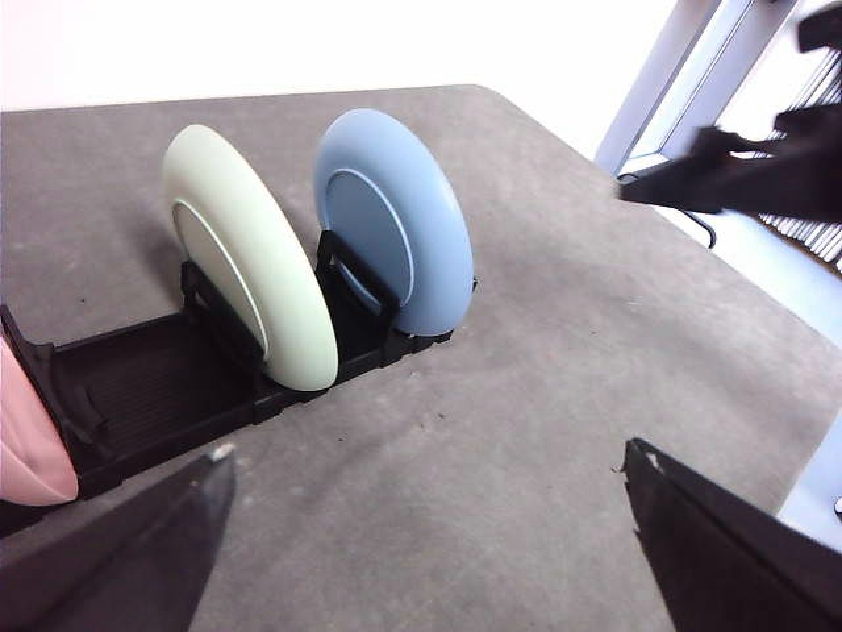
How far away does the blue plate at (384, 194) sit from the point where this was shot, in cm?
42.8 cm

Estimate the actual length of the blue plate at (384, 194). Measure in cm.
17.5 cm

